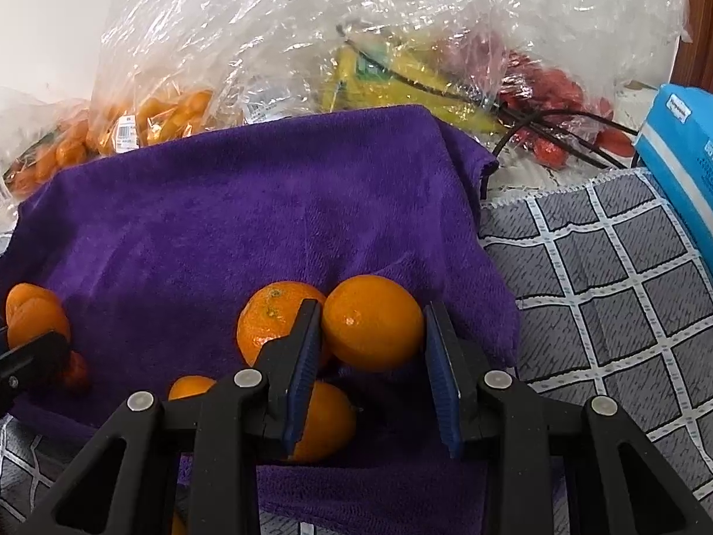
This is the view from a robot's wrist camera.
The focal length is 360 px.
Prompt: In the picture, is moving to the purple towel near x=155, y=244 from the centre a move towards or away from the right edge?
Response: Away from.

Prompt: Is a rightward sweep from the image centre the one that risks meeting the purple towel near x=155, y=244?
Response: No.

